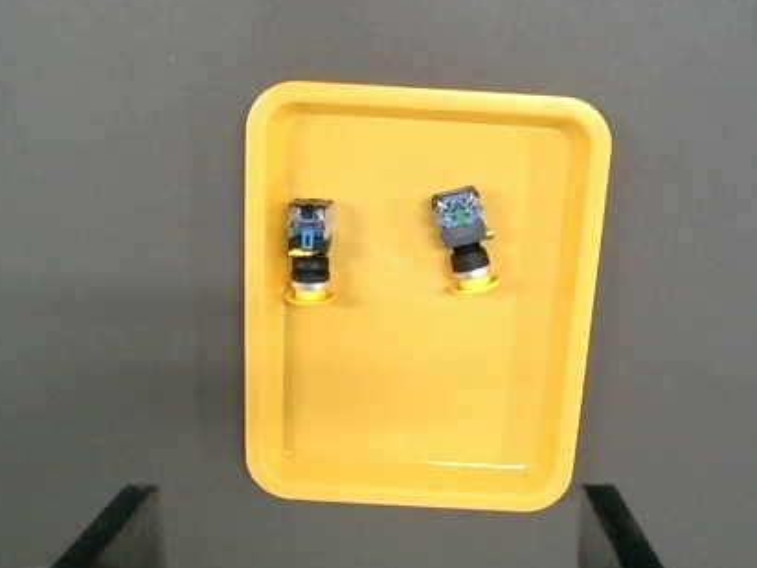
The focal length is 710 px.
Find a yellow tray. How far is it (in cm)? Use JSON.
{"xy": [405, 394], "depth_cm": 58.6}
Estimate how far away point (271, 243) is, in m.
0.540
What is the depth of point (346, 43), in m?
0.526
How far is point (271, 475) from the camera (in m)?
0.579
